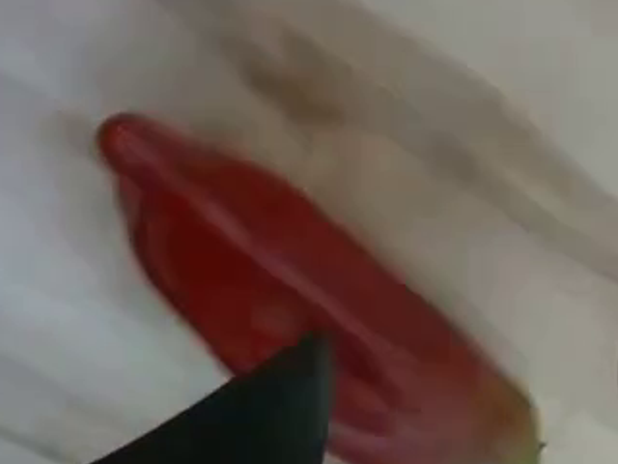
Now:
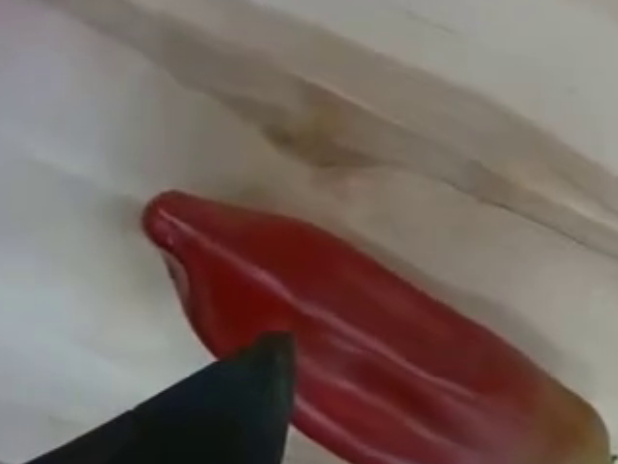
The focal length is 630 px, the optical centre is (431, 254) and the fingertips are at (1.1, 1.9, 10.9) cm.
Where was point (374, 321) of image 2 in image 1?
[327, 276]
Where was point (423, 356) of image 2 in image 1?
[371, 317]
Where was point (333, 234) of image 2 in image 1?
[296, 186]
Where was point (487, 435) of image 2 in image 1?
[425, 408]
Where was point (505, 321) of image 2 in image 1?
[451, 300]
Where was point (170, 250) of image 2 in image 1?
[125, 178]
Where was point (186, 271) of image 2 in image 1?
[139, 198]
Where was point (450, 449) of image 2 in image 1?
[388, 417]
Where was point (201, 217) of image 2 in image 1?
[164, 145]
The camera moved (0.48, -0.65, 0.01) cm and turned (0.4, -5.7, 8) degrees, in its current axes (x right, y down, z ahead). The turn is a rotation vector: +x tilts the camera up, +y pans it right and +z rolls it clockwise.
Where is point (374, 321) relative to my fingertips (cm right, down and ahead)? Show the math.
Same point in image 1: (327, 276)
Lens distortion: small
With the camera's turn undone = (327, 276) rotated by (-0.4, 5.7, -8) degrees = (395, 290)
Disparity in y = 290 - 321 = -31 px
Pixels from centre = 290 - 254 = 36 px
Depth = (focal length · move down - pixels from centre · move ahead) / disparity = (630 · (-0.65) - 36 · 0.01) / (-31) = (-409.5 - 0.36) / (-31) = -409.86 / (-31) = 13.2 cm
Right of the camera = (x - centre x) · depth / focal length = (374 - 431) · 13.2 / 630 = -1.2 cm
Down from the camera = (y - centre y) · depth / focal length = (321 - 254) · 13.2 / 630 = 1.4 cm
From the fingertips = (right, down, depth) - fingertips = (-1.2, 1.4, 13.2) - (1.1, 1.9, 10.9) = (-2.3, -0.5, 2.3) cm
Between the fingers? no
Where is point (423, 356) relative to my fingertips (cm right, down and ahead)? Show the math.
Same point in image 1: (371, 317)
Lens distortion: small
With the camera's turn undone = (371, 317) rotated by (-0.4, 5.7, -8) degrees = (443, 325)
Disparity in y = 325 - 356 = -31 px
Pixels from centre = 325 - 254 = 71 px
Depth = (focal length · move down - pixels from centre · move ahead) / disparity = (630 · (-0.65) - 71 · 0.01) / (-31) = (-409.5 - 0.71) / (-31) = -410.21 / (-31) = 13.2 cm
Right of the camera = (x - centre x) · depth / focal length = (423 - 431) · 13.2 / 630 = -0.2 cm
Down from the camera = (y - centre y) · depth / focal length = (356 - 254) · 13.2 / 630 = 2.1 cm
From the fingertips = (right, down, depth) - fingertips = (-0.2, 2.1, 13.2) - (1.1, 1.9, 10.9) = (-1.3, 0.2, 2.3) cm
Between the fingers? no
